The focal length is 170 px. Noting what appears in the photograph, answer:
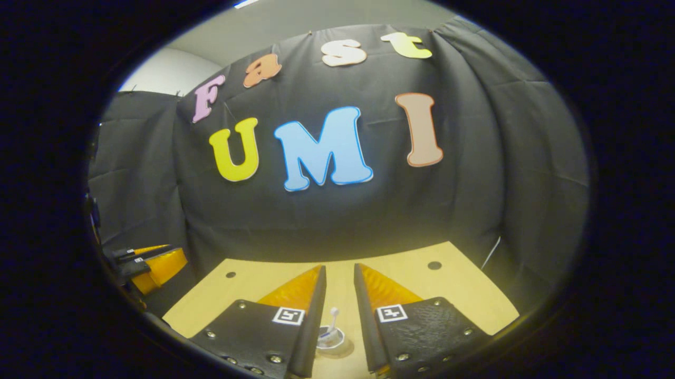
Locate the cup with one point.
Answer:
[330,338]

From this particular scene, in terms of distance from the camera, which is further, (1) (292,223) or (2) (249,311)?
(1) (292,223)

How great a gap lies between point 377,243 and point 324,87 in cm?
73.4

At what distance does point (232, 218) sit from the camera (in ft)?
2.594

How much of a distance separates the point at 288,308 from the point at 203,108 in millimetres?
1135

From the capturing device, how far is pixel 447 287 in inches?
15.56

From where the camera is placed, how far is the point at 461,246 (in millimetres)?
617

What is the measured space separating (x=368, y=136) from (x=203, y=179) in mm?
870

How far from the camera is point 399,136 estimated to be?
525 millimetres

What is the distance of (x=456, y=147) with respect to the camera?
0.500 metres

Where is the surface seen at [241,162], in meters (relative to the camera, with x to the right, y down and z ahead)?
(-0.415, -0.225, 0.687)

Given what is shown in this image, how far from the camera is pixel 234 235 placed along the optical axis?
2.706 ft

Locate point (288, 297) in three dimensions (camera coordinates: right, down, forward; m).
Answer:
(-0.028, 0.066, 0.093)

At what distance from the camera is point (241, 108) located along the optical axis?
59.0cm

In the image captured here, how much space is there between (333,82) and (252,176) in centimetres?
54.7

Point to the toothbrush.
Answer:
(334, 313)

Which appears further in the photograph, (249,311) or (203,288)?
(203,288)

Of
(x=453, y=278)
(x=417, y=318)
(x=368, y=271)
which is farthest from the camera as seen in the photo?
(x=453, y=278)

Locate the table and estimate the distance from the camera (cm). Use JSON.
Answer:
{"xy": [464, 295], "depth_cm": 33.0}

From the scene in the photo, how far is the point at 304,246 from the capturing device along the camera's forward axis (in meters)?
0.757
